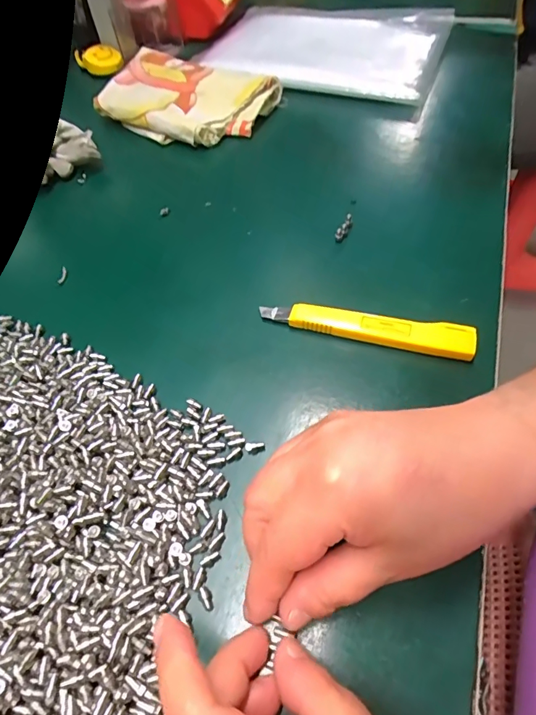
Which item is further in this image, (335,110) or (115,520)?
(335,110)

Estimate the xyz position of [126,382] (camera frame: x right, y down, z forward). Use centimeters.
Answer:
(-8.8, 1.6, 27.6)

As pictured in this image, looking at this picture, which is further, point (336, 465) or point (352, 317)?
point (352, 317)

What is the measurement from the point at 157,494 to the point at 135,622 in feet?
0.189

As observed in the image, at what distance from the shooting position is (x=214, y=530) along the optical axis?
0.733 ft

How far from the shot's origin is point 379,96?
0.448 m

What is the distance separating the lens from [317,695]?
0.165 meters

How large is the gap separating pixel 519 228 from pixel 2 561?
119.2 cm

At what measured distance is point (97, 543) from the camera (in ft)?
0.732

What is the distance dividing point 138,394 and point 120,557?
0.093 meters

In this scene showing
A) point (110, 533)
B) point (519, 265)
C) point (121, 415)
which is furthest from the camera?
point (519, 265)

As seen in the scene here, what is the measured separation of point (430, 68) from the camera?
1.497 feet

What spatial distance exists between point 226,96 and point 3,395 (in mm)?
345

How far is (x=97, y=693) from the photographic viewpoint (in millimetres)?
184

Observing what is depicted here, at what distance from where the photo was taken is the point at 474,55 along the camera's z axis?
0.489 meters

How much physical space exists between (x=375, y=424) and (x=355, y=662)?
10.5cm

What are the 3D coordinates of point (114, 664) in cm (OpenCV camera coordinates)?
(-6.6, 13.2, 19.1)

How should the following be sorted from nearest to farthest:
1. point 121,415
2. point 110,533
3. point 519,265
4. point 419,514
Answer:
point 419,514
point 110,533
point 121,415
point 519,265

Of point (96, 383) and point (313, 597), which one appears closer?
point (313, 597)

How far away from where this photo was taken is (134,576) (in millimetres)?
208

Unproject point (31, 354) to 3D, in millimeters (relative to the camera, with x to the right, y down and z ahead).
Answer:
(-155, -2, 290)

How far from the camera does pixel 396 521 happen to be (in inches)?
6.42

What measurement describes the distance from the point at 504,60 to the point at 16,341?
0.563 meters
